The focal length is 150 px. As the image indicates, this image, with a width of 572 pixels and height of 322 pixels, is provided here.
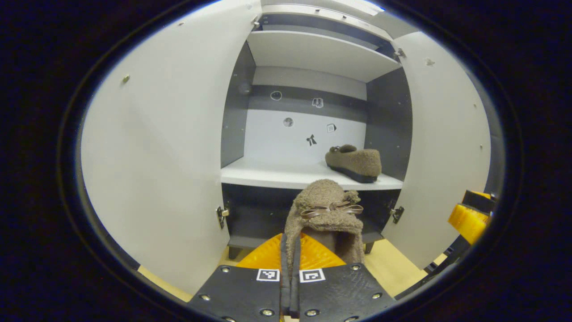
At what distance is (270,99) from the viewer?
1.581 feet

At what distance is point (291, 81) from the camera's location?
1.529 ft

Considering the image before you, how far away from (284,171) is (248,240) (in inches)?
10.69

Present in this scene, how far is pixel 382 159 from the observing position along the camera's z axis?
0.420 m

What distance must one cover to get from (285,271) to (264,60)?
25.06 inches

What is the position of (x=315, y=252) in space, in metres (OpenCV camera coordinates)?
(0.025, 0.084, 0.096)

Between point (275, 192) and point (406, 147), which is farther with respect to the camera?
point (275, 192)

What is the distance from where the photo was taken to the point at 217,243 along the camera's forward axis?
0.941 ft

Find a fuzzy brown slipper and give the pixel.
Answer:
[325,214]

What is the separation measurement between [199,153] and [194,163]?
0.077 ft

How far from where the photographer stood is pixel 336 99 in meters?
0.498

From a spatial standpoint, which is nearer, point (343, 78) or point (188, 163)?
point (188, 163)

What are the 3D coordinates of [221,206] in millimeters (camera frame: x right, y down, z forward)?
(-164, 125, 327)

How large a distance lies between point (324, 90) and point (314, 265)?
0.595m

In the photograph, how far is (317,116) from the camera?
0.509m

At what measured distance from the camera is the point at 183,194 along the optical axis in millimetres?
179

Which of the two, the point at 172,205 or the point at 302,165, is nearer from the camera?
the point at 172,205

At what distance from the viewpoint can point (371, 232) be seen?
1.275ft

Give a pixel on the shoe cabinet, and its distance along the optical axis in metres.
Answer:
(313,62), 0.411 metres
